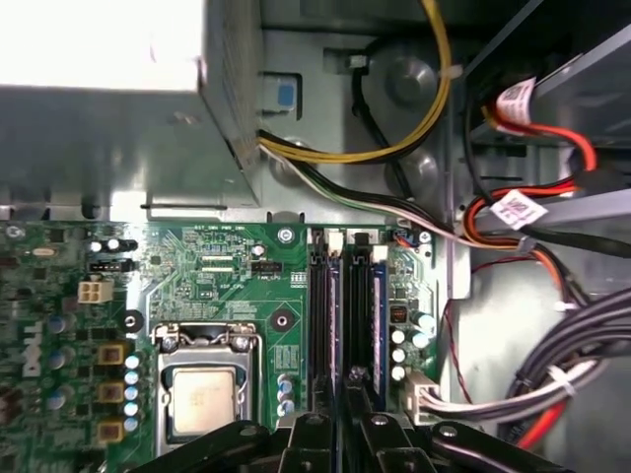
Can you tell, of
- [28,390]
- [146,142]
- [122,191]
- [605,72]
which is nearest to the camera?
[146,142]

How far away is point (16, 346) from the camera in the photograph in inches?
7.42

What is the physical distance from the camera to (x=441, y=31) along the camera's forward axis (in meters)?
0.155

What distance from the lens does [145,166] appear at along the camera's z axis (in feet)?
0.365

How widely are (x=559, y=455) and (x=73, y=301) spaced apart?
28.2 centimetres

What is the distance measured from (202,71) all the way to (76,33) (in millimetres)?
19

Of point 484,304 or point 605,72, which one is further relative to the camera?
point 484,304

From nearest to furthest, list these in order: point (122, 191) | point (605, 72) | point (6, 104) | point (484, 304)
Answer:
1. point (6, 104)
2. point (605, 72)
3. point (122, 191)
4. point (484, 304)

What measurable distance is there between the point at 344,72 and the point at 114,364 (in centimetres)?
19.5

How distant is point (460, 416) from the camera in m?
0.166

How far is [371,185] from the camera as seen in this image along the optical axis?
21.5 cm

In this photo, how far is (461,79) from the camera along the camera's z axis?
214mm

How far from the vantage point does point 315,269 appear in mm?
198

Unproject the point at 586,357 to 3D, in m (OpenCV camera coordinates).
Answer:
(0.107, 0.046, 0.153)

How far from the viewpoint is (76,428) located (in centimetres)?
18.9

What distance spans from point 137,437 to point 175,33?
0.644 feet

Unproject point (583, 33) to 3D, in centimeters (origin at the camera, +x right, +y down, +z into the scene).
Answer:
(9.0, -7.0, 13.0)

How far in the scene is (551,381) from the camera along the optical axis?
6.10 inches

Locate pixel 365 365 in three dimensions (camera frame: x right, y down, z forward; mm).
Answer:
(25, 61, 193)

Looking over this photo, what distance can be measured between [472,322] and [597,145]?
0.405 feet

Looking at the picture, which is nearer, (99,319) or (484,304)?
(99,319)

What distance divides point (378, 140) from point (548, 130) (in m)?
0.091

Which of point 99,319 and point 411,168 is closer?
point 99,319
